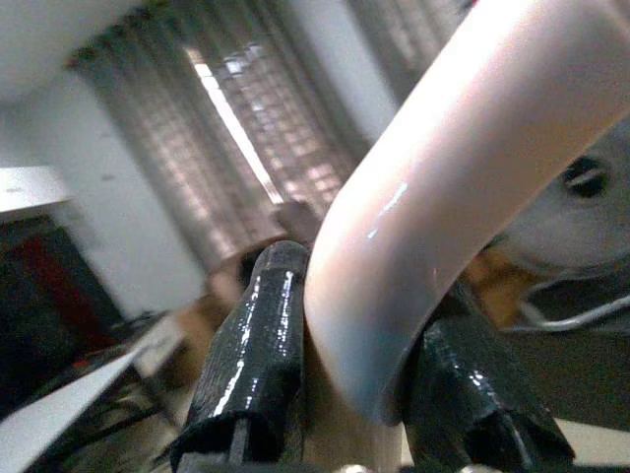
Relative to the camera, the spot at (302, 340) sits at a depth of 6.1cm.
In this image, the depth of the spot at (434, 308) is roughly 6.2cm.
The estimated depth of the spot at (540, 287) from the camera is 101.2cm.
